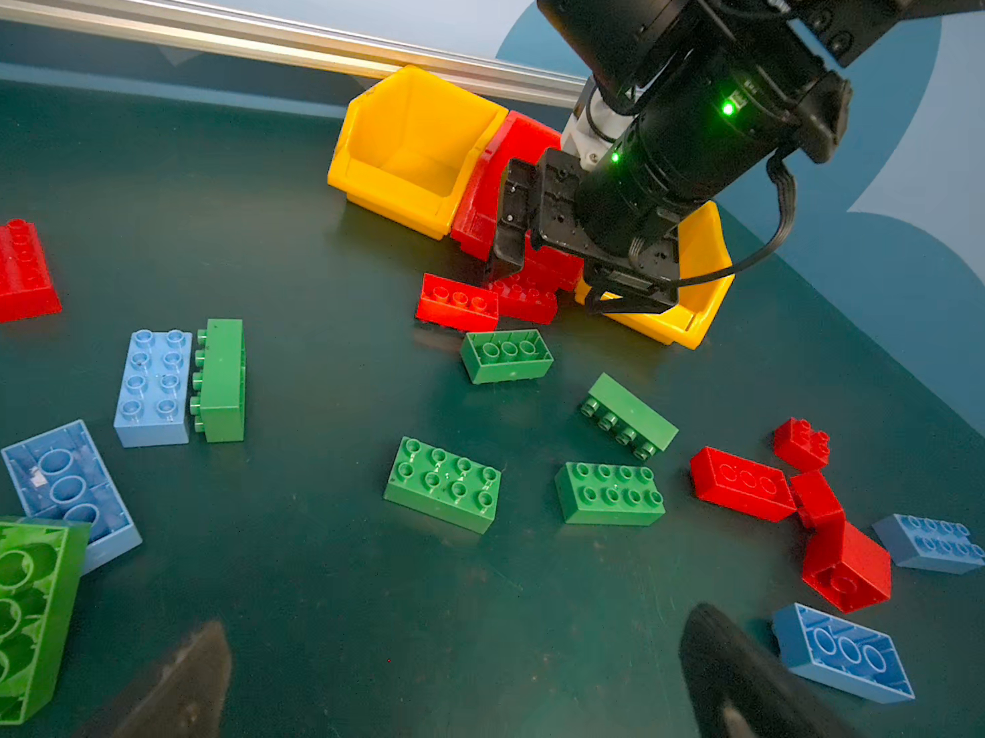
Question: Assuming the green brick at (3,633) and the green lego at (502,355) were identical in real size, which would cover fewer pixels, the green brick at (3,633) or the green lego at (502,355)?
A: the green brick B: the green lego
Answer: B: the green lego

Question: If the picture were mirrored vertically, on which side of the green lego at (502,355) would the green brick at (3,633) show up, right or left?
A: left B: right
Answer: A: left

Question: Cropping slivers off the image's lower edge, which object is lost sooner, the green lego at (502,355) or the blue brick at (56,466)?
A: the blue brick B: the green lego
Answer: A: the blue brick

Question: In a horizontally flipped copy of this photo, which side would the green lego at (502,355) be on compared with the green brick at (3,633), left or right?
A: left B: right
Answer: A: left

